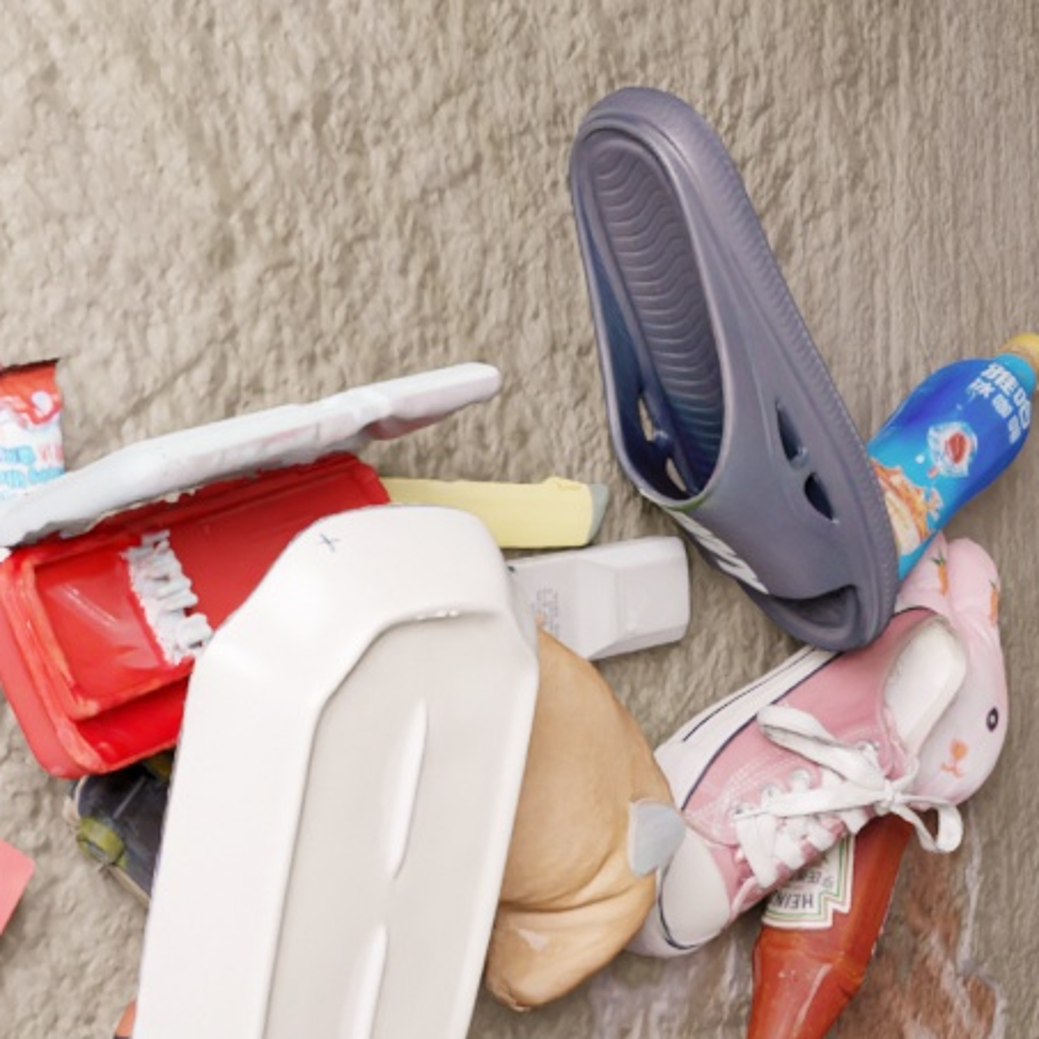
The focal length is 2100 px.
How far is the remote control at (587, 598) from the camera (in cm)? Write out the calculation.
Opposite edges: (521, 613), (690, 586)
True size parallel to the image plane ≈ 7.5 cm
Size in pixels = sqrt((690 - 521)^2 + (613 - 586)^2) = 171 px
Depth = focal length * true size / size in pixels = 2100 * 7.5 / 171 = 92.1 cm
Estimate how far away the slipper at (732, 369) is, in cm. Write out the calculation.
Opposite edges: (597, 102), (853, 650)
True size parallel to the image plane ≈ 26.1 cm
Size in pixels = sqrt((853 - 597)^2 + (650 - 102)^2) = 605 px
Depth = focal length * true size / size in pixels = 2100 * 26.1 / 605 = 90.6 cm
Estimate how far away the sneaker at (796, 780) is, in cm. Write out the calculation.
Opposite edges: (632, 944), (1007, 690)
True size parallel to the image plane ≈ 21.3 cm
Size in pixels = sqrt((1007 - 632)^2 + (944 - 690)^2) = 453 px
Depth = focal length * true size / size in pixels = 2100 * 21.3 / 453 = 98.7 cm
